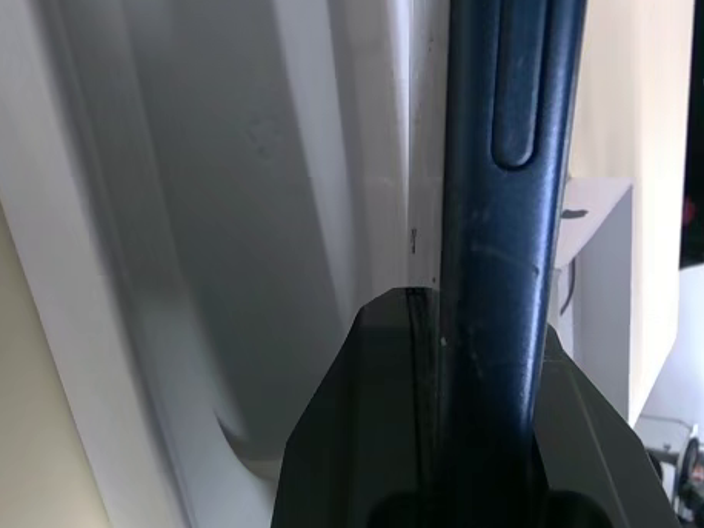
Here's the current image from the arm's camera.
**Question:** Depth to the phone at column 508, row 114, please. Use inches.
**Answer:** That's 2.2in.

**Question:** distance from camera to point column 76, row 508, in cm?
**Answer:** The depth is 10.6cm.

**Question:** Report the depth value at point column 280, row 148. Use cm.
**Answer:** The camera is 13.0cm from point column 280, row 148.

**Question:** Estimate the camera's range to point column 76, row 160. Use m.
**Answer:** Somewhere near 0.090m.

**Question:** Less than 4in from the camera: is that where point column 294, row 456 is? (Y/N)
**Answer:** Y

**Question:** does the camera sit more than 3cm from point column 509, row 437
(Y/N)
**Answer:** Y

